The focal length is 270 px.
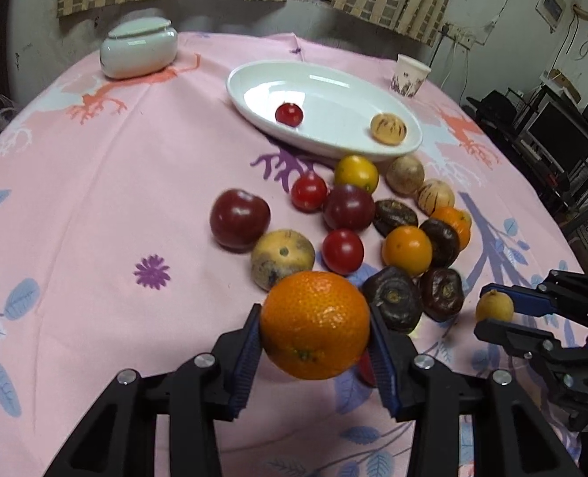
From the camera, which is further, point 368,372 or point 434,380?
point 368,372

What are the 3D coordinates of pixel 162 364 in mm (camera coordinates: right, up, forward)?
(-75, -70, 127)

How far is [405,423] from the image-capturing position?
12.7 centimetres

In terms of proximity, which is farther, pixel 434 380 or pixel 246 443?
pixel 246 443

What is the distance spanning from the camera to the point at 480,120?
3.566ft

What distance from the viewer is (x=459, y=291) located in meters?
0.179

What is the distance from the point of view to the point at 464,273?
0.719ft

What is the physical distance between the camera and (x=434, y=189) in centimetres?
23.9

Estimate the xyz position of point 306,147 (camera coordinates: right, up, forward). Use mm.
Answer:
(10, 84, 240)

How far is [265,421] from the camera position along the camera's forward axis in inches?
4.75

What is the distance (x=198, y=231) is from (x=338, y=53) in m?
0.584

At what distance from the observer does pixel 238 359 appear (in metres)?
0.079

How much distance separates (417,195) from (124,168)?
0.931ft

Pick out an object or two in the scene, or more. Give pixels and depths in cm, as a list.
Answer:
- striped tan fruit (389, 128): 28.4 cm
- pale green lidded jar (138, 48): 27.9 cm
- paper cup (409, 75): 41.4 cm
- cherry tomato (289, 114): 25.8 cm
- white oval dish (336, 88): 38.0 cm

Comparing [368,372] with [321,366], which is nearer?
[321,366]

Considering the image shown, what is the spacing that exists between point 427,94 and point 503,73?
3.690 feet

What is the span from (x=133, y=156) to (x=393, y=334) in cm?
25.0

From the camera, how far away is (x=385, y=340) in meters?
0.087
